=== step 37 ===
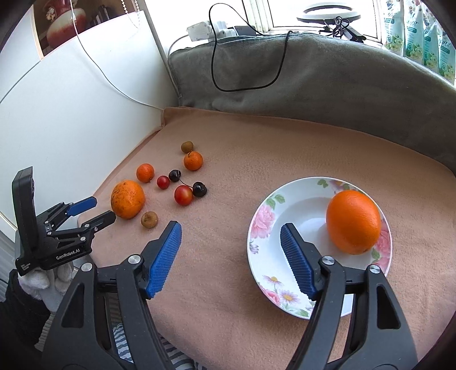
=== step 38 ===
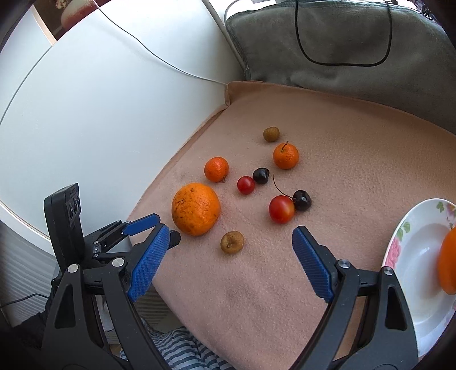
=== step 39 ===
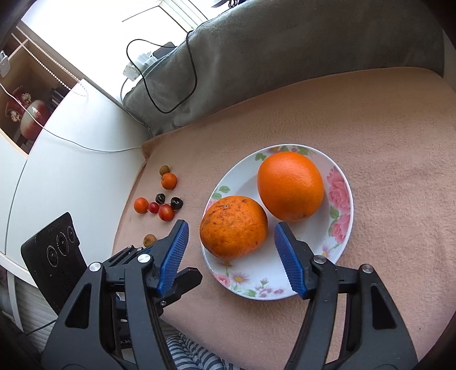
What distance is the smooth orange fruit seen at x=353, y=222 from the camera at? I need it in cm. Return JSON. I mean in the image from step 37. {"result_cm": 13.8}
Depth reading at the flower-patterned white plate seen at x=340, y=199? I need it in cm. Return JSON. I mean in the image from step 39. {"result_cm": 14.0}
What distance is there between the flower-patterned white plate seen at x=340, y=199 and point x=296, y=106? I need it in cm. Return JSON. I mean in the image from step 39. {"result_cm": 18.9}
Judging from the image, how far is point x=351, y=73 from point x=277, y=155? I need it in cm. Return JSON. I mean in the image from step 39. {"result_cm": 23.5}
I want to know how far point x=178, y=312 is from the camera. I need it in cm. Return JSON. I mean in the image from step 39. {"result_cm": 20.2}
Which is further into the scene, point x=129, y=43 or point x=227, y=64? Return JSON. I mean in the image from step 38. {"result": "point x=227, y=64"}
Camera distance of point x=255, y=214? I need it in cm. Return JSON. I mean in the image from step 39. {"result_cm": 16.3}
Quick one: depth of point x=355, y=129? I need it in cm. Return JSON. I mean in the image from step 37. {"result_cm": 27.5}
